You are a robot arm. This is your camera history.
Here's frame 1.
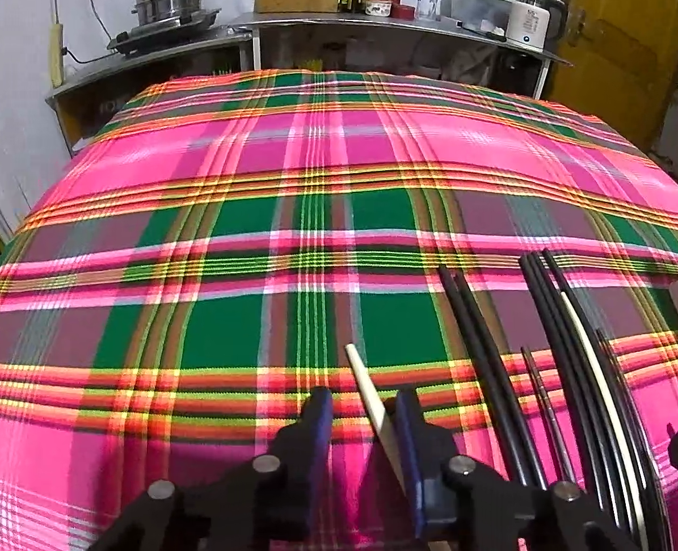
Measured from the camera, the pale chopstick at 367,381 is 130 mm away.
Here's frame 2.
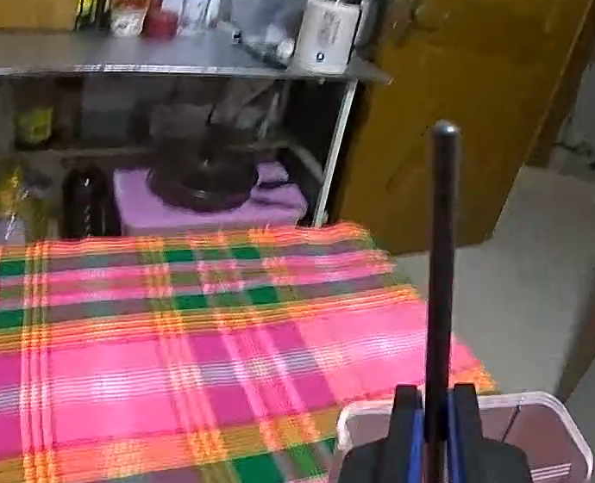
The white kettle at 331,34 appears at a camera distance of 1260 mm.
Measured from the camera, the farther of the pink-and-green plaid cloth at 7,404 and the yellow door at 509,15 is the yellow door.
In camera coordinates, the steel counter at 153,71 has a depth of 1125 mm.
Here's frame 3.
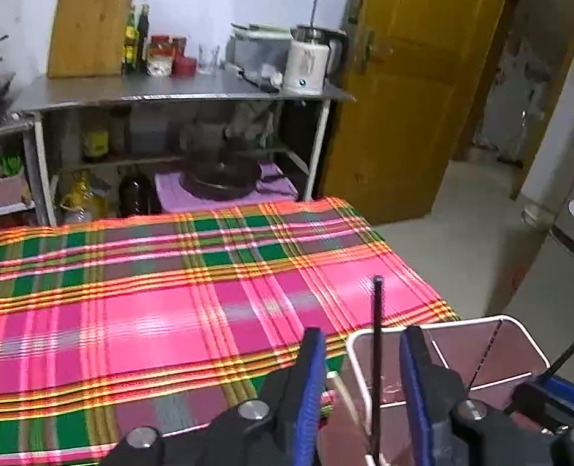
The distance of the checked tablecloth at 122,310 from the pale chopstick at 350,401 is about 282 mm.
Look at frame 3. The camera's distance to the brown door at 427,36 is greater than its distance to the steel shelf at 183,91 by 283 mm.
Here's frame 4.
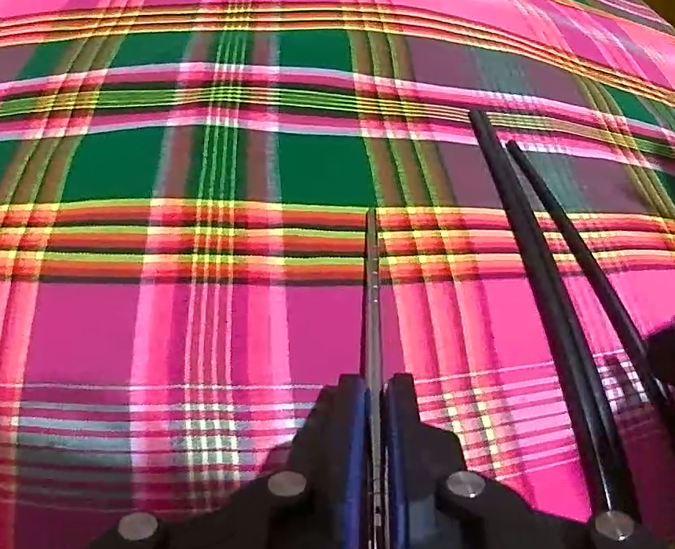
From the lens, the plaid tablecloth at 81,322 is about 124 mm away.
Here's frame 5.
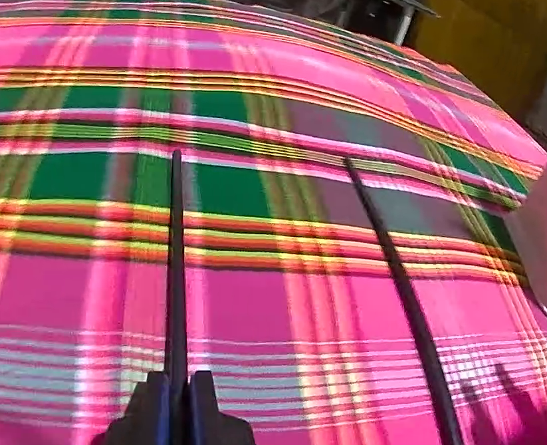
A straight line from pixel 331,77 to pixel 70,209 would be 256 mm long.
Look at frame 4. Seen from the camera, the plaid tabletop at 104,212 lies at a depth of 145 mm.
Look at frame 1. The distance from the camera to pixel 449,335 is 145 mm.
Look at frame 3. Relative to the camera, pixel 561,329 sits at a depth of 907 mm.
